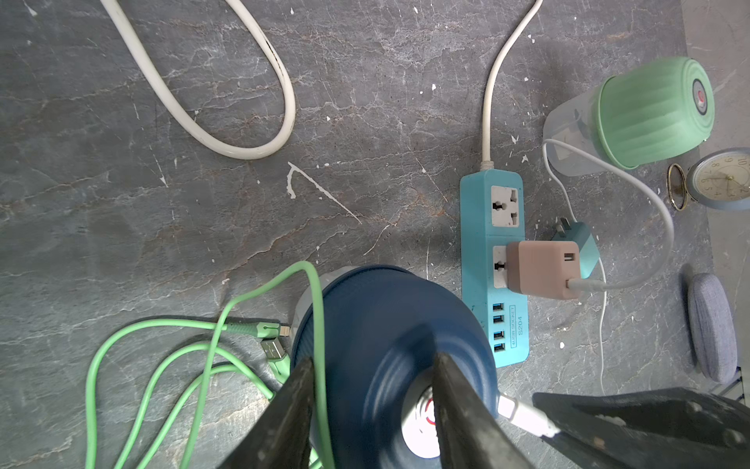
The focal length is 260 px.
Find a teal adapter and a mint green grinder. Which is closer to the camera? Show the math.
Teal adapter: at (576, 231), depth ~ 28.4 cm
Mint green grinder: at (644, 116), depth ~ 22.4 cm
Compare the depths: 22.4 < 28.4
Closer: mint green grinder
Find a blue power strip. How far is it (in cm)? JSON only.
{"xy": [493, 188], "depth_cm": 22.7}
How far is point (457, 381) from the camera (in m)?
0.069
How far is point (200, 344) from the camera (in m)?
0.157
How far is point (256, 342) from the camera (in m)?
0.173
